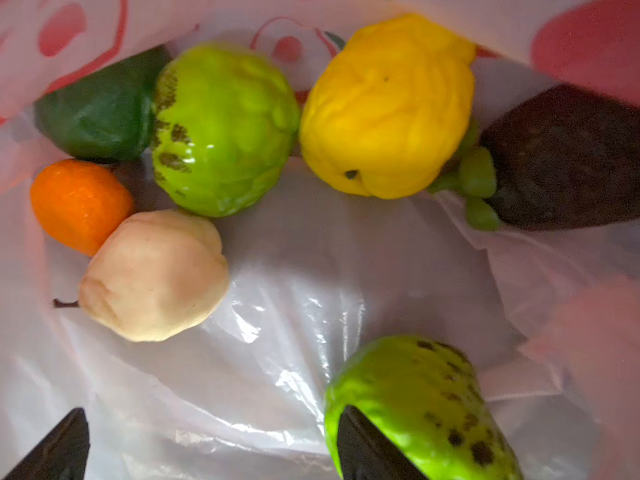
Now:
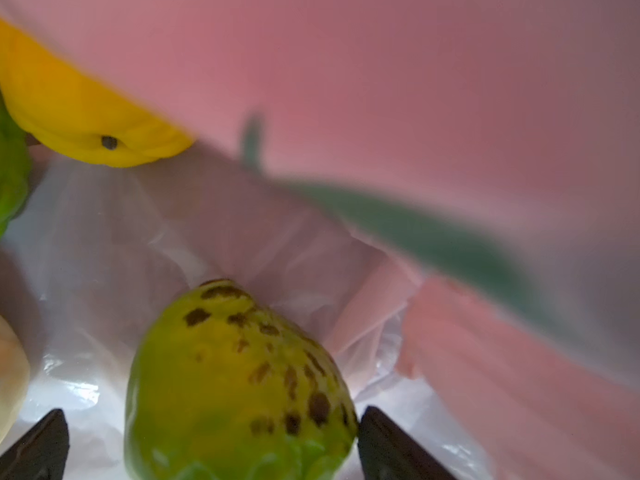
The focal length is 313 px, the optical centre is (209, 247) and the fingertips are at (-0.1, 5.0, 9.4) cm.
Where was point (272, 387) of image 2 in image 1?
[454, 409]
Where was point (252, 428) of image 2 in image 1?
[426, 414]
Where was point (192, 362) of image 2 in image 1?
[408, 360]
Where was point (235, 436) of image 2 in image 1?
[412, 412]
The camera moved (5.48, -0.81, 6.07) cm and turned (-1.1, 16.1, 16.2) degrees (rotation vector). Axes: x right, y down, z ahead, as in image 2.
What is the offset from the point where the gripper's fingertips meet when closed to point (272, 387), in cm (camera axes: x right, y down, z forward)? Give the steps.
In image 1: (454, 409)
Lens distortion: small
Corrected for the turn = (454, 409) rotated by (1.1, -16.1, -16.2) degrees = (362, 325)
Shift in x = 362 - 272 = 90 px
Pixels from centre = 362 - 209 = 153 px
Depth = (focal length · move right - pixels from centre · move ahead) / shift = (313 · 5.48 - 153 · 6.07) / 90 = (1715.24 - 928.71) / 90 = 786.53 / 90 = 8.7 cm
Right of the camera ≈ 1.8 cm
Down from the camera ≈ 3.7 cm
Offset = (right, down, depth) - fingertips = (1.8, 3.7, 8.7) - (-0.1, 5.0, 9.4) = (1.9, -1.3, -0.7) cm
Between the fingers? maybe
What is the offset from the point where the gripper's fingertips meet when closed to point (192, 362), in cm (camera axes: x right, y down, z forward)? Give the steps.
In image 1: (408, 360)
Lens distortion: small
Corrected for the turn = (408, 360) rotated by (1.1, -16.1, -16.2) degrees = (320, 299)
Shift in x = 320 - 192 = 128 px
Pixels from centre = 320 - 209 = 111 px
Depth = (focal length · move right - pixels from centre · move ahead) / shift = (313 · 5.48 - 111 · 6.07) / 128 = (1715.24 - 673.77) / 128 = 1041.47 / 128 = 8.1 cm
Right of the camera ≈ -0.5 cm
Down from the camera ≈ 2.8 cm
Offset = (right, down, depth) - fingertips = (-0.5, 2.8, 8.1) - (-0.1, 5.0, 9.4) = (-0.4, -2.2, -1.3) cm
Between the fingers? no
